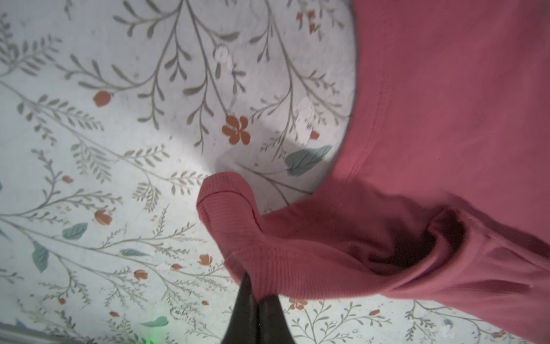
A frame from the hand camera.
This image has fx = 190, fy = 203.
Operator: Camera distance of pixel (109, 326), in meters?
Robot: 0.187 m
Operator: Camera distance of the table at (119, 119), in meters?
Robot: 0.118 m
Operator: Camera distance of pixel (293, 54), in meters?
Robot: 0.109 m
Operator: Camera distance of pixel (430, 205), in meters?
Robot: 0.140 m
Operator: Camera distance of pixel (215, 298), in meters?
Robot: 0.178 m
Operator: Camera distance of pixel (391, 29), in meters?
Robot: 0.104 m
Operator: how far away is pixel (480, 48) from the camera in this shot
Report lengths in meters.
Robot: 0.105 m
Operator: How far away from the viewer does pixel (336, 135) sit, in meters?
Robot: 0.126 m
